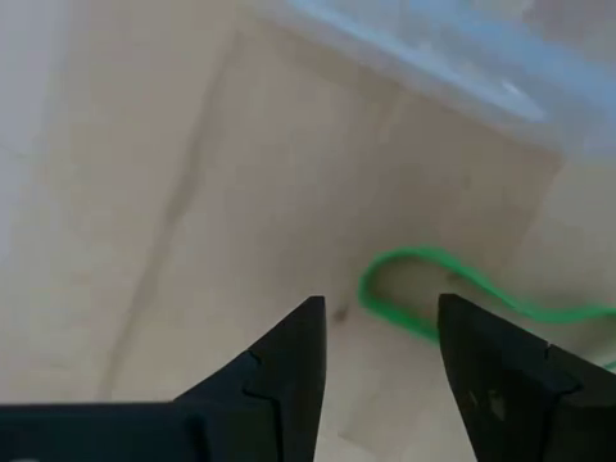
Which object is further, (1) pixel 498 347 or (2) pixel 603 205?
(2) pixel 603 205

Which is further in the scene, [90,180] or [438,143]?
[90,180]

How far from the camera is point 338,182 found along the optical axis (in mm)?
118

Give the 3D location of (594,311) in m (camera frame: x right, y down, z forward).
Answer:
(0.078, 0.022, 0.106)

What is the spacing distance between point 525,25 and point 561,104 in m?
0.022

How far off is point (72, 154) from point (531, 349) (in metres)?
0.139

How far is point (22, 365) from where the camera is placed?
0.154m

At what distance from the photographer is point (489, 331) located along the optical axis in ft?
0.254

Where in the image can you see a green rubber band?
[490, 302]

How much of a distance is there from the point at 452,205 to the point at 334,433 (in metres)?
0.080

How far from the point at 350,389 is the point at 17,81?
0.463 ft

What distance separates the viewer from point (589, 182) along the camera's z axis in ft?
0.335

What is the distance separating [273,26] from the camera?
0.379 ft

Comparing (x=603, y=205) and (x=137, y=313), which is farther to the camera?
(x=137, y=313)

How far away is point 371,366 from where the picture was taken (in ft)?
0.405

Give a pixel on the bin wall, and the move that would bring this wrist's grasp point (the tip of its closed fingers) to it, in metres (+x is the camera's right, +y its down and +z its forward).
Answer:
(543, 77), offset (0.041, -0.059, -0.007)

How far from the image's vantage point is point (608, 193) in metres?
0.101

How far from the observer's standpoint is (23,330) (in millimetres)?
151

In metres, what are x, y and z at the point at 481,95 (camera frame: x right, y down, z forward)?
(0.045, -0.035, 0.105)
